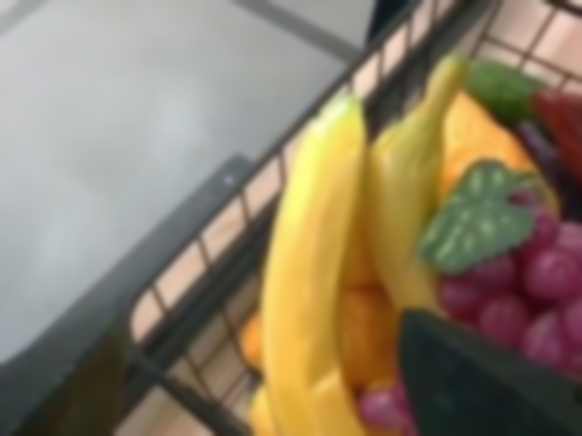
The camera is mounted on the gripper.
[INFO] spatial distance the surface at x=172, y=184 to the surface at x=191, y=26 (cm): 54
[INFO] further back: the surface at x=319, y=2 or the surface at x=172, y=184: surface at x=319, y=2
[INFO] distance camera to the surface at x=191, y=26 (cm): 166
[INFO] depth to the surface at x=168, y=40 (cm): 162
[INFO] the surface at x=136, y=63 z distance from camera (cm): 157
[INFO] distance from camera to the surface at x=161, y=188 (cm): 138
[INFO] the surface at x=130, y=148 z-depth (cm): 143
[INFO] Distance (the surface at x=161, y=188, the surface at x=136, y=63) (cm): 42
